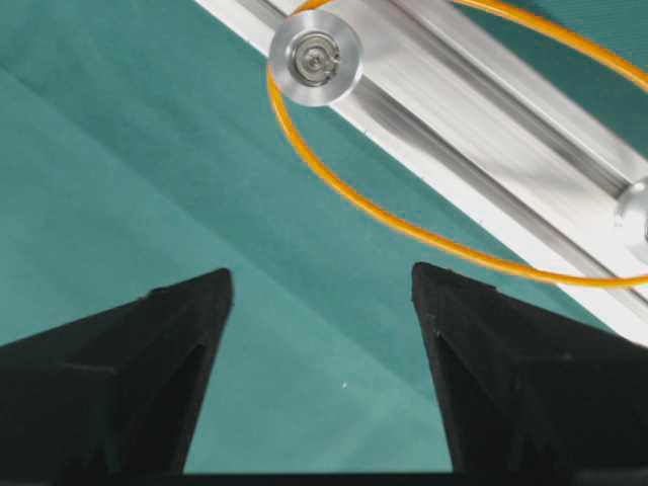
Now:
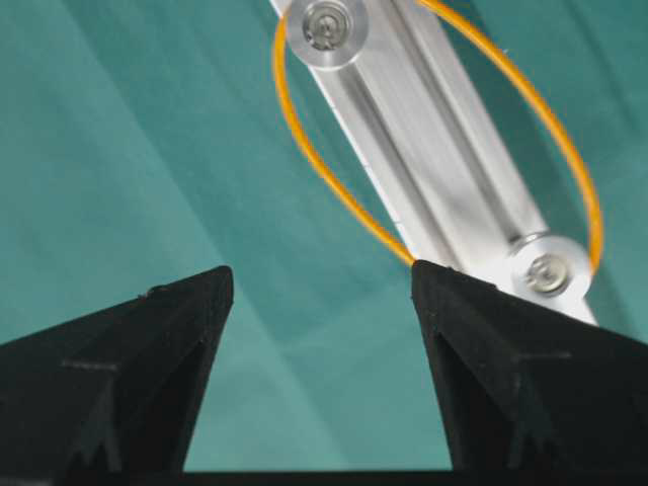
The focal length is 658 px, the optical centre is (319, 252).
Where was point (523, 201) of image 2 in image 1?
[615, 147]
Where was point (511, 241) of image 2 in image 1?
[617, 195]
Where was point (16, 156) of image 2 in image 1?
[102, 290]
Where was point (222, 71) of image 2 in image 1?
[250, 137]
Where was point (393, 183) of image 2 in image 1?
[459, 184]
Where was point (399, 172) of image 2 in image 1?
[461, 170]
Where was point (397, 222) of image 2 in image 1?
[479, 221]
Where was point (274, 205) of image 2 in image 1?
[352, 247]
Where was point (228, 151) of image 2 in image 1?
[286, 212]
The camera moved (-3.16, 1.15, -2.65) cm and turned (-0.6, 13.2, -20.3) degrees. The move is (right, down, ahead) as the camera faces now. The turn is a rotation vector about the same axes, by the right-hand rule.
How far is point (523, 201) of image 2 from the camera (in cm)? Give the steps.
Match in image 1: (615, 147)
Lens distortion: small
Without the rotation = (615, 147) rotated by (0.6, -13.2, 20.3) degrees = (467, 224)
Parallax in x = 467 - 523 = -56 px
Pixels from centre = 467 - 319 = 148 px
Depth = (focal length · move right - pixels from centre · move ahead) / parallax = (658 · (-3.16) - 148 · (-2.65)) / (-56) = (-2079.28 - (-392.2)) / (-56) = -1687.08 / (-56) = 30.1 cm
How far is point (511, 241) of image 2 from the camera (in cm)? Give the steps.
Match in image 1: (617, 195)
Lens distortion: small
Without the rotation = (617, 195) rotated by (0.6, -13.2, 20.3) degrees = (454, 266)
Parallax in x = 454 - 511 = -57 px
Pixels from centre = 454 - 319 = 135 px
Depth = (focal length · move right - pixels from centre · move ahead) / parallax = (658 · (-3.16) - 135 · (-2.65)) / (-57) = (-2079.28 - (-357.75)) / (-57) = -1721.53 / (-57) = 30.2 cm
